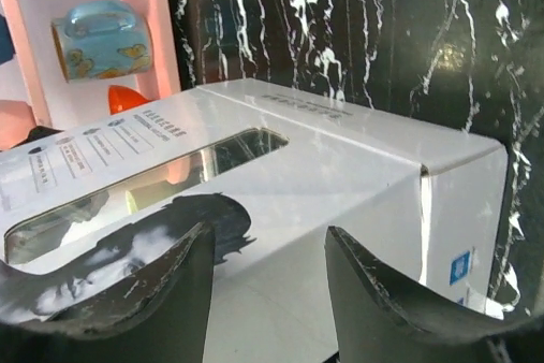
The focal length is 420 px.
Prompt: What's the minimum gripper opening that fits around the pale blue mug in centimeters? No need to be exact. Just the number.
Response: 11

Prompt: How far are the windowed lid @ column 248, row 176 and the pale blue mug @ column 102, row 40 from each other in centimeters? No need to be exact. Just the number.
Response: 41

Prompt: Which one's further back, the windowed lid or the pale blue mug?
Response: pale blue mug

